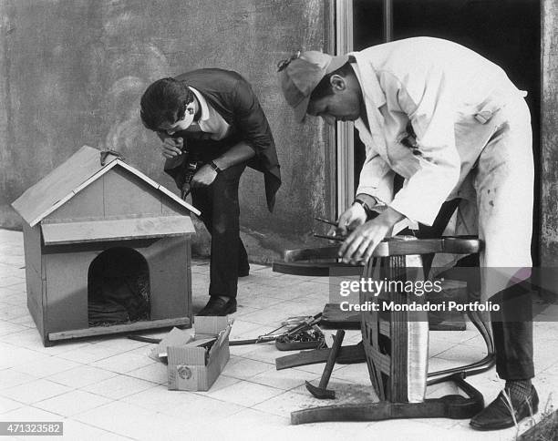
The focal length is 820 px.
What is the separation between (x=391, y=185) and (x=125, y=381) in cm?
157

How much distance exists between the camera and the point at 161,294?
4.73 meters

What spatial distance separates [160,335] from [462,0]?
3087 millimetres

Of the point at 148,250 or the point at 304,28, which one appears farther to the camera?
the point at 304,28

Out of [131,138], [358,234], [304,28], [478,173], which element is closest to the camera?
[358,234]

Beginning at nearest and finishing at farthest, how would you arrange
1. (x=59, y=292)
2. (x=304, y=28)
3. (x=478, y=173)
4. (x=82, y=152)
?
1. (x=478, y=173)
2. (x=59, y=292)
3. (x=82, y=152)
4. (x=304, y=28)

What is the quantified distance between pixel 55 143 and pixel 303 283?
3.69 meters

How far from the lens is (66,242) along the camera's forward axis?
169 inches

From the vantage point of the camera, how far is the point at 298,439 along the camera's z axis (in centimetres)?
316

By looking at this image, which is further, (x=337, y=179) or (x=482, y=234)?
(x=337, y=179)

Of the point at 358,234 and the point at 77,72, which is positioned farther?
the point at 77,72

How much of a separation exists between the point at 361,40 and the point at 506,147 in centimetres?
310

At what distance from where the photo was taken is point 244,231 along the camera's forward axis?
685 centimetres

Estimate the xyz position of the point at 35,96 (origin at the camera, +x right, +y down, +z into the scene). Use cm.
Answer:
(-256, -131, 863)

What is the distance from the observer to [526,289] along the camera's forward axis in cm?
325

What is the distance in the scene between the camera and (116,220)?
4.52 m

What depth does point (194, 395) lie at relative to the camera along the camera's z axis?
145 inches

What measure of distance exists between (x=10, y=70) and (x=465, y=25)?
17.2 ft

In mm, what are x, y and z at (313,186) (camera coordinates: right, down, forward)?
(266, -266, 6398)

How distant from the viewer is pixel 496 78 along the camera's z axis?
10.5 ft

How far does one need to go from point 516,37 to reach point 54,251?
332 centimetres

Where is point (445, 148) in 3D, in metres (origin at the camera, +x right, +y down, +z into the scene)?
(0.59, -0.26, 2.94)

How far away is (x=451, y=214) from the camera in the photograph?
12.9 feet
